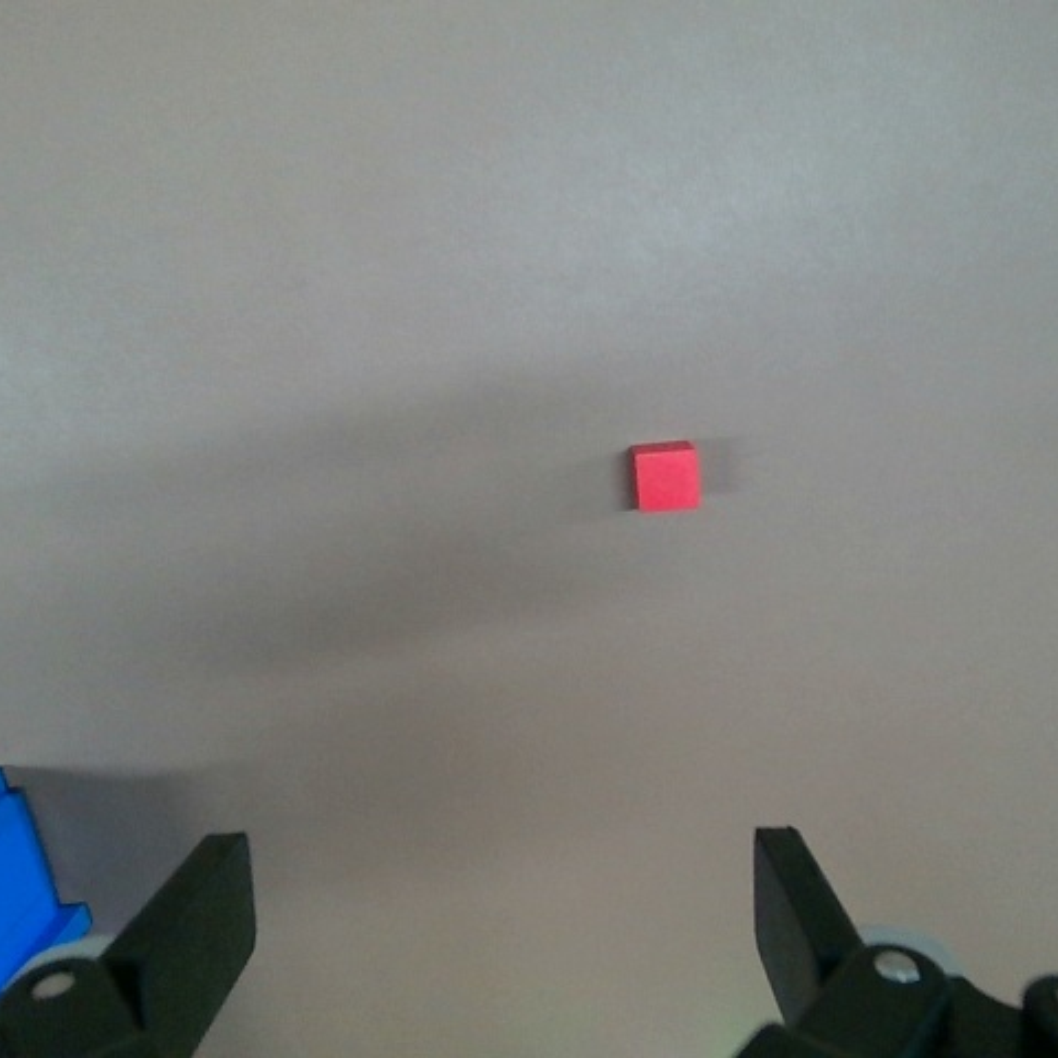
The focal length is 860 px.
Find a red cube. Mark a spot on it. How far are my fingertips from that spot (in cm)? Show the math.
Where the fingertips would meet: at (504, 843), depth: about 16.4 cm
Red cube: at (666, 468), depth: about 49.7 cm
Forward = object depth - fingertip depth = 49.7 - 16.4 = 33.3 cm
Right of the fingertips: about 7.2 cm
Down from the fingertips: about -9.7 cm
Straight-line distance = sqrt(forward^2 + right^2 + down^2) = sqrt(33.3^2 + 7.2^2 + (-9.7)^2) = 35.4 cm
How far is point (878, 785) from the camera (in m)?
0.588
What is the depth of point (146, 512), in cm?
54.0
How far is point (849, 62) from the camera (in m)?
0.469
